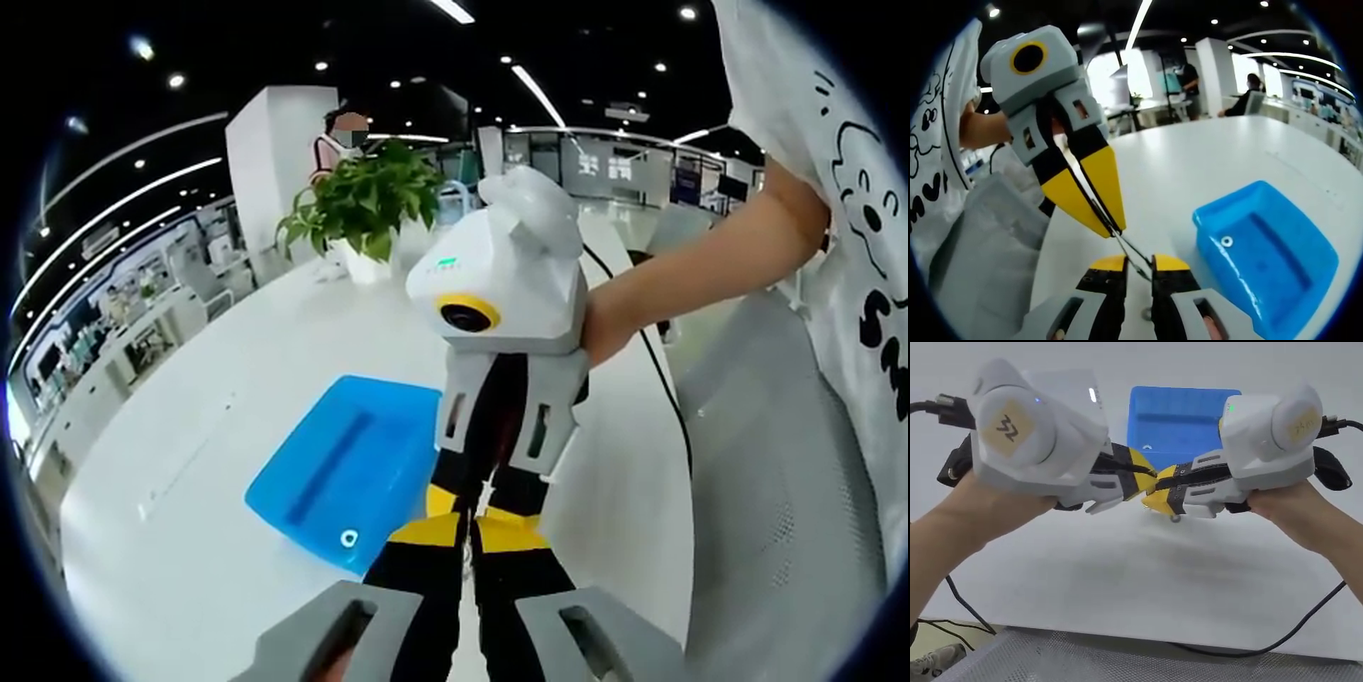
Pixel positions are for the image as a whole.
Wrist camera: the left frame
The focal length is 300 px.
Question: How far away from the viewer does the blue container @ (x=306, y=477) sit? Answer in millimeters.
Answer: Approximately 240 millimeters.

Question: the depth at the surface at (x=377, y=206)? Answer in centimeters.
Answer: Somewhere near 46.9 centimeters.

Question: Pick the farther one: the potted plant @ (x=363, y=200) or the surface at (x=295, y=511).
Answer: It would be the potted plant @ (x=363, y=200).

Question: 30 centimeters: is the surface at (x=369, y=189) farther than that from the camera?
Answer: yep

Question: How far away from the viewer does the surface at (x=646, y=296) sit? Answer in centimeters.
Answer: 17.8 centimeters, roughly.

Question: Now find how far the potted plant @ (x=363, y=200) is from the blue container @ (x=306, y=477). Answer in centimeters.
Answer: It comes to 49.2 centimeters.

